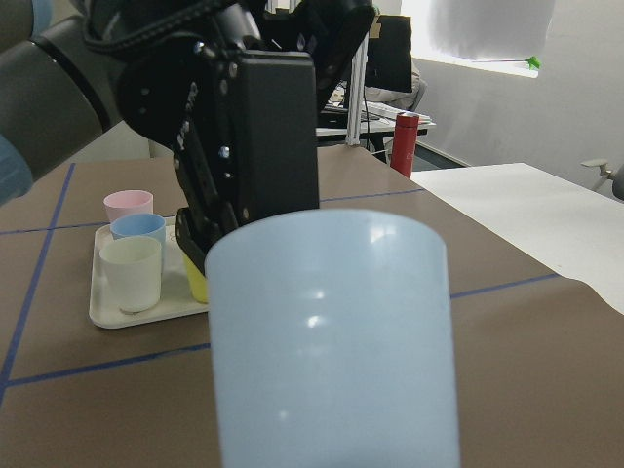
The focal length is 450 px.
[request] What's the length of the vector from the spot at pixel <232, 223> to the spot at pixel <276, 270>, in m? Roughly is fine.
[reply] About 0.08 m.
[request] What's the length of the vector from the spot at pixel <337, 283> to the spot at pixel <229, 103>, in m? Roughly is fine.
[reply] About 0.09 m.
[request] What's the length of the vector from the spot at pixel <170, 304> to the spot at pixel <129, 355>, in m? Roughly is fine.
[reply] About 0.10 m.
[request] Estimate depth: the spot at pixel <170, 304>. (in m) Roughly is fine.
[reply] About 0.63 m.
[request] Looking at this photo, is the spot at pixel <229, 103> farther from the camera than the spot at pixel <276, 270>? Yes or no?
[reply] Yes.
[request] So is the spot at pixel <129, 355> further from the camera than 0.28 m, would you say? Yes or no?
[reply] Yes.
